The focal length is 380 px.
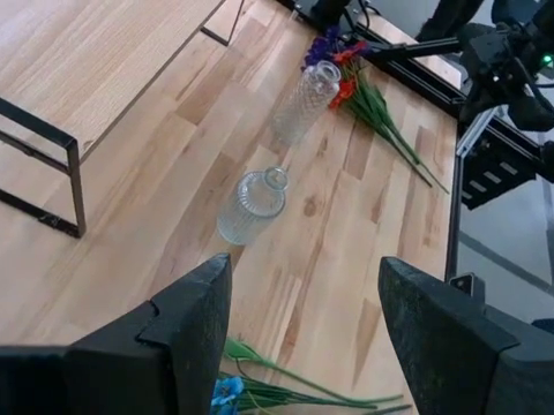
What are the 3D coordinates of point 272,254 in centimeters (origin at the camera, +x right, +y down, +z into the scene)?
(-0.5, 6.1, 49.0)

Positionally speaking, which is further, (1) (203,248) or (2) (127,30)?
(1) (203,248)

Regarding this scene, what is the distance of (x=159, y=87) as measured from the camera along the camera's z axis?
1.744 ft

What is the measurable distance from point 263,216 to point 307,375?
7.81 inches

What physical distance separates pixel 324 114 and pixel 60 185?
16.50 inches

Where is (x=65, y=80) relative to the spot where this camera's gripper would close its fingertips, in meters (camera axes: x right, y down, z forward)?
(-0.187, -0.127, 0.201)

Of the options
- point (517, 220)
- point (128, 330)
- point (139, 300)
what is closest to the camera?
point (128, 330)

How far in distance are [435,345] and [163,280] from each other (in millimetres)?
384

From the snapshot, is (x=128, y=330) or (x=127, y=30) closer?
(x=128, y=330)

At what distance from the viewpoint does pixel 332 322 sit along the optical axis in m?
0.483

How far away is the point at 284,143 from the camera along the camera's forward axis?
0.581 meters

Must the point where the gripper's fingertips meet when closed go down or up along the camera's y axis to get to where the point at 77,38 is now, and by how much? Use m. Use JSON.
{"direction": "up", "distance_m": 0.172}

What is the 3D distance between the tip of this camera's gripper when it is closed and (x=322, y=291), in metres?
0.401

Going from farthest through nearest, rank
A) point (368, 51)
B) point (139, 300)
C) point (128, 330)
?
1. point (368, 51)
2. point (139, 300)
3. point (128, 330)

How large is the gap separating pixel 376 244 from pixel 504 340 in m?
0.521

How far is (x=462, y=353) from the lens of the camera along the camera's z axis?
0.066 m

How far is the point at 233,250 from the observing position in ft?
1.544

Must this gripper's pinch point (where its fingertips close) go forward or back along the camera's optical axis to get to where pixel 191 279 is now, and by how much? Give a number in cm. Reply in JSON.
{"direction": "back", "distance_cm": 2.2}

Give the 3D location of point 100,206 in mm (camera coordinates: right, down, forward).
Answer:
(-202, -1, 427)

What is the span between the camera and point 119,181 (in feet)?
1.471

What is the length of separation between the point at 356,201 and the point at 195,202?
0.832ft

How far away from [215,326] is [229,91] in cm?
53.9

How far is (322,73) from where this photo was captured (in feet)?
1.604

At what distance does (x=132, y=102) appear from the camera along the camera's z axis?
33.3 centimetres

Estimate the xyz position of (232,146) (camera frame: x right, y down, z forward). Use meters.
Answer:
(-0.064, -0.087, 0.538)

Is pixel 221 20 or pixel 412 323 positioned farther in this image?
pixel 221 20

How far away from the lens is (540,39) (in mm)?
445
